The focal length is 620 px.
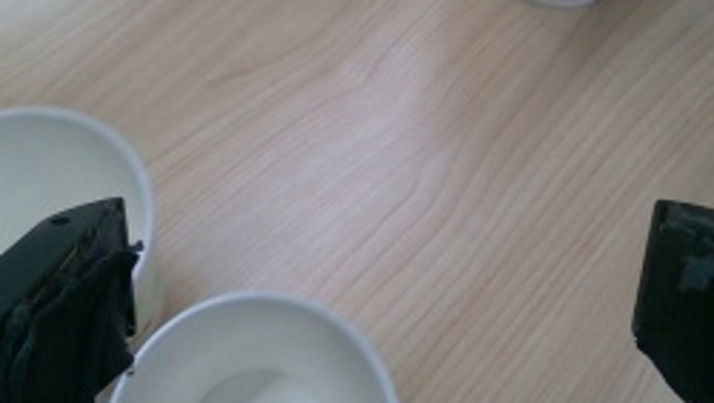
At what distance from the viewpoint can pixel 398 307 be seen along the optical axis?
0.246 m

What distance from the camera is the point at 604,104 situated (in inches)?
11.63

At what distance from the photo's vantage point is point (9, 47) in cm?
27.3

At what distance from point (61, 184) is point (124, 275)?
0.127 m

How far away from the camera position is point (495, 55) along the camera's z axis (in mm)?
300

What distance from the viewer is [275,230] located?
0.253 m

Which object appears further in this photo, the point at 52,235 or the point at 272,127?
the point at 272,127

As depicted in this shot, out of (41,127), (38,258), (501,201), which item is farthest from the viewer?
(501,201)

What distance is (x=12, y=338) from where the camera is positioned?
2.51 inches

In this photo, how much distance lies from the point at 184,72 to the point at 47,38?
65 millimetres

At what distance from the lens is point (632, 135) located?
0.291m

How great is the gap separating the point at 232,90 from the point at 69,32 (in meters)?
0.081

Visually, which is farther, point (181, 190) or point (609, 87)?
point (609, 87)

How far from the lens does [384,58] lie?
11.51 inches

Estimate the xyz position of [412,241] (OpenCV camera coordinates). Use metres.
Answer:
(0.022, 0.017, 0.258)

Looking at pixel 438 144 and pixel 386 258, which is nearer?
pixel 386 258

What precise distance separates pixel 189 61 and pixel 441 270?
145 mm

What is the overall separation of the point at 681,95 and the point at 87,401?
30.2 centimetres

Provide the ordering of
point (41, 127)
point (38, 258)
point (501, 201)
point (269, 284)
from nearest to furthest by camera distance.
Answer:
point (38, 258)
point (41, 127)
point (269, 284)
point (501, 201)

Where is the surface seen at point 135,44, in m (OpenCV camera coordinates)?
(-0.102, -0.072, 0.281)

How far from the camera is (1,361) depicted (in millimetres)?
63

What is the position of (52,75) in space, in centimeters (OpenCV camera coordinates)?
(-13.5, -5.6, 26.9)

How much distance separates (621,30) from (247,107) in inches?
7.38
